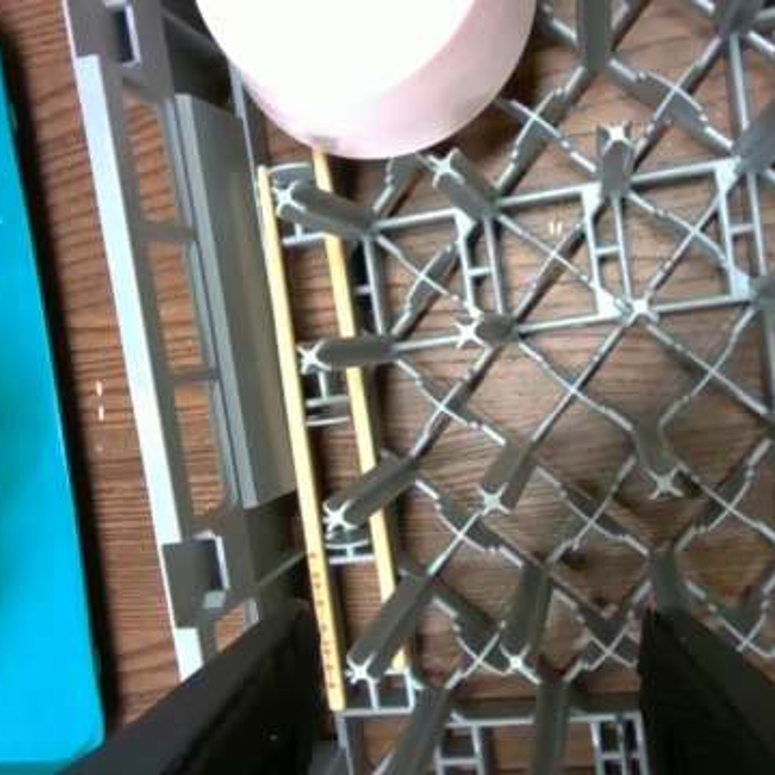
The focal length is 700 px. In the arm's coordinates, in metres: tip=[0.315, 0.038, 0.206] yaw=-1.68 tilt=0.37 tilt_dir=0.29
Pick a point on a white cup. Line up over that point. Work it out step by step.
White cup: pixel (371, 74)
Going straight down, the gripper lands at: (553, 422)
Gap right in the picture ≈ -0.053 m
Gap up in the picture ≈ 0.120 m
Picture right, in the arm's axes = (cos(yaw), sin(yaw)) = (cos(-1.68), sin(-1.68)) = (-0.109, -0.994)
Picture up, in the arm's axes = (-sin(yaw), cos(yaw)) = (0.994, -0.109)
Move = gap right · picture right + gap up · picture up = -0.053 · (-0.109, -0.994) + 0.120 · (0.994, -0.109) = (0.125, 0.040) m
New position = tip + move = (0.315, 0.038) + (0.125, 0.040) = (0.440, 0.078) m
Distance to move = √(0.125² + 0.040²) = 0.131 m
Lined up already (within 0.02 m)? 0.131 ≥ 0.02, so no
